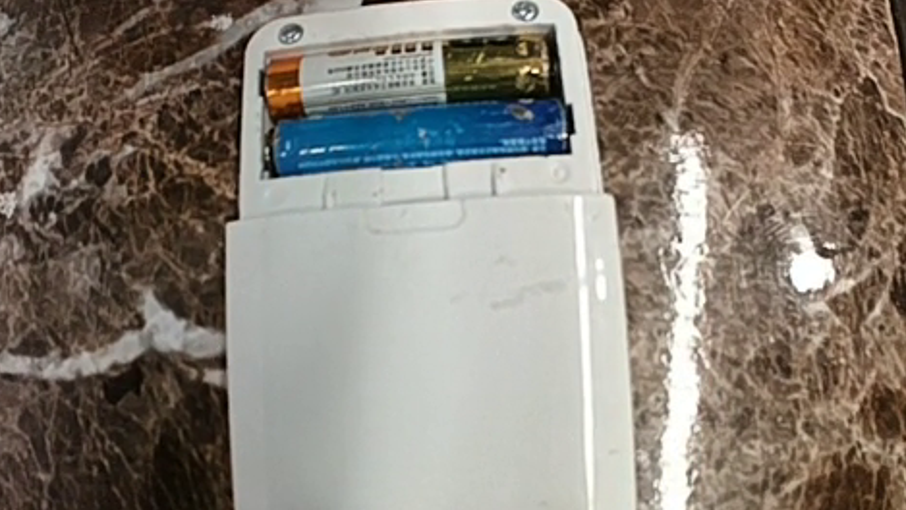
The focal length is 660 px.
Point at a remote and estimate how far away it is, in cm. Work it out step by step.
Position in the image: (431, 449)
Opposite edges: (228, 406), (630, 392)
Size in the image = sqrt((630 - 228)^2 + (406 - 392)^2) = 402 px
True size ≈ 5.4 cm
Depth = focal length * true size / size in the image = 660 * 5.4 / 402 = 8.9 cm
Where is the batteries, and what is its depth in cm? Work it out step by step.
Position in the image: (422, 140)
Opposite edges: (269, 149), (565, 124)
Size in the image = sqrt((565 - 269)^2 + (149 - 124)^2) = 297 px
True size ≈ 4.3 cm
Depth = focal length * true size / size in the image = 660 * 4.3 / 297 = 9.6 cm
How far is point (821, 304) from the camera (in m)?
0.099
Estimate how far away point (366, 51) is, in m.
0.093
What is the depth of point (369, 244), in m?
0.088
